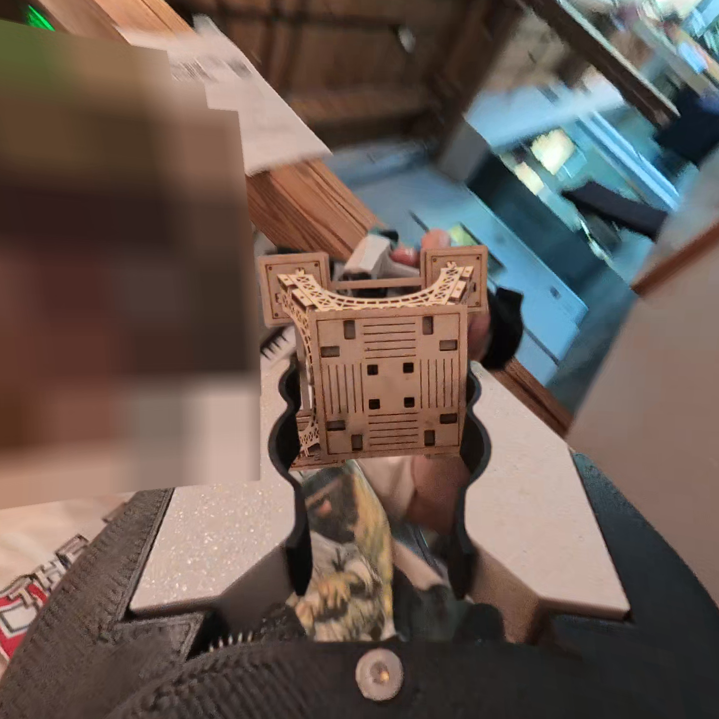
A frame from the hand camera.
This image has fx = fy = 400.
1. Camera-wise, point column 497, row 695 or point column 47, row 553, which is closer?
Point column 497, row 695
